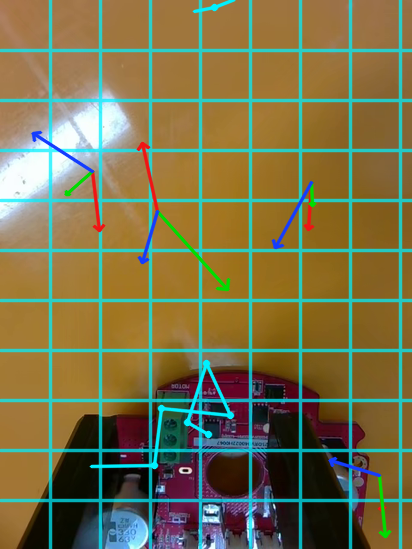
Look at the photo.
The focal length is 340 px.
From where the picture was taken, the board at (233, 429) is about 0.11 m away.
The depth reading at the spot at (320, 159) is 0.09 m.
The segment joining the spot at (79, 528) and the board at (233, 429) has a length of 0.06 m.
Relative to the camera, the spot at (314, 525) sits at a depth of 0.07 m.
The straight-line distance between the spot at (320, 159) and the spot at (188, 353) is 0.07 m.
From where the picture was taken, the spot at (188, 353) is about 0.11 m away.
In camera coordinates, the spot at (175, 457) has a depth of 0.10 m.
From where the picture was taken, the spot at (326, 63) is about 0.08 m away.
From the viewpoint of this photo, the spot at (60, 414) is 0.12 m away.
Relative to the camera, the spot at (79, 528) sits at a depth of 0.07 m.
